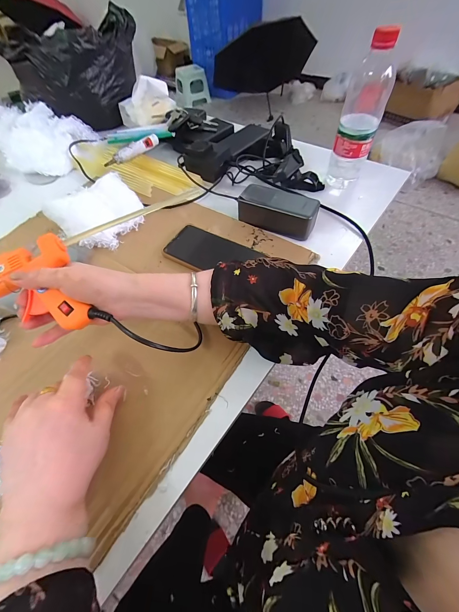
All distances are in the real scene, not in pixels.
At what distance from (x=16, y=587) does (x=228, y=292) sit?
0.267 m

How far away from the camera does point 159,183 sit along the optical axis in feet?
1.827

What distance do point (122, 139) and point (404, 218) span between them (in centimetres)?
171.9

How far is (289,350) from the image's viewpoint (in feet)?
1.054

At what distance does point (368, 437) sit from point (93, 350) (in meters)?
0.322

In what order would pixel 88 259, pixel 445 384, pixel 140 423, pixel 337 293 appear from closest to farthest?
pixel 445 384, pixel 337 293, pixel 140 423, pixel 88 259

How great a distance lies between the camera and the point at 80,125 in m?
0.677

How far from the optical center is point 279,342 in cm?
31.5

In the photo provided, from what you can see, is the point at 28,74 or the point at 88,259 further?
the point at 28,74

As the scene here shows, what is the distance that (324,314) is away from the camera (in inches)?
10.46

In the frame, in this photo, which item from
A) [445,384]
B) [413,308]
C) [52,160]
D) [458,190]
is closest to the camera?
[445,384]

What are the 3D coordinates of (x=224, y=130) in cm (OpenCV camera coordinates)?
(-1.4, -44.6, 65.3)

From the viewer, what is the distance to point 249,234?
449 millimetres

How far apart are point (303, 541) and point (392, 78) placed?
1.974ft

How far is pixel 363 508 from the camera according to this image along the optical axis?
0.626ft

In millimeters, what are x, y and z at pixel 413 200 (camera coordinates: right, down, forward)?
(1264, -726, 1769)

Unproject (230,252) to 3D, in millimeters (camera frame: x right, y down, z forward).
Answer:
(1, -94, 453)

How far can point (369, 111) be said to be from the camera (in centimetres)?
44.3

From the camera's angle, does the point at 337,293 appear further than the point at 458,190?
No

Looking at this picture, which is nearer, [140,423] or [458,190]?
[140,423]

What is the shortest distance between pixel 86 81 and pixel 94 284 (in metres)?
0.683

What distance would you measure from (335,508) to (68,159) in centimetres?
81.9

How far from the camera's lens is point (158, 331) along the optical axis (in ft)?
1.152
